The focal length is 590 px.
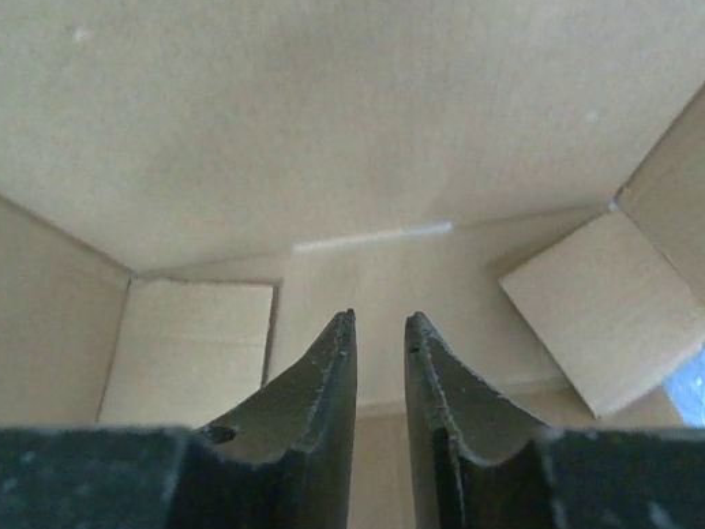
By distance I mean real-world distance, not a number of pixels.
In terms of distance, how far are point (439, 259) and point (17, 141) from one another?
0.136 metres

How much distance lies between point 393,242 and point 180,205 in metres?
0.080

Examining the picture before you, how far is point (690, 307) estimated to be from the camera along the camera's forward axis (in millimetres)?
199

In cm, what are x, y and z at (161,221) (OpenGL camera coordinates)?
(-5.6, 1.3, -17.7)

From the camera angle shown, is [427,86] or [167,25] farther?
[427,86]

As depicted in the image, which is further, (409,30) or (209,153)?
(209,153)

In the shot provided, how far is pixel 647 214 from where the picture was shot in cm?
19.8

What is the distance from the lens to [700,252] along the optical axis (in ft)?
0.594

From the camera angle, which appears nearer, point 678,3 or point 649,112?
point 678,3

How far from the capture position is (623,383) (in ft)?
0.636

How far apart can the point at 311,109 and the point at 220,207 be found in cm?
5.7

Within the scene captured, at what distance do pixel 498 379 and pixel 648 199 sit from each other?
79 mm

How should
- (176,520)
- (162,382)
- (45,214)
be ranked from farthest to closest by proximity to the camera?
(162,382), (45,214), (176,520)

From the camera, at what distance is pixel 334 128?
5.41 inches

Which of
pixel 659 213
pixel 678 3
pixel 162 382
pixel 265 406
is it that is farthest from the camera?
pixel 162 382

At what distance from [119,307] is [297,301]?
6.4 centimetres

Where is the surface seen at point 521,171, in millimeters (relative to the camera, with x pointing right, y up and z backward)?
(51, 28, -175)

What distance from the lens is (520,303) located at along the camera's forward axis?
0.204 metres

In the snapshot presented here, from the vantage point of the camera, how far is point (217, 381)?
209 mm

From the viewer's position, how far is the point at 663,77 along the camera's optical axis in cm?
13.4

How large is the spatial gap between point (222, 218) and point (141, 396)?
75 mm

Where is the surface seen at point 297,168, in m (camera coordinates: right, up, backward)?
(-0.014, 0.025, -0.155)

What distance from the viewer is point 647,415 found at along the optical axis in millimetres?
190
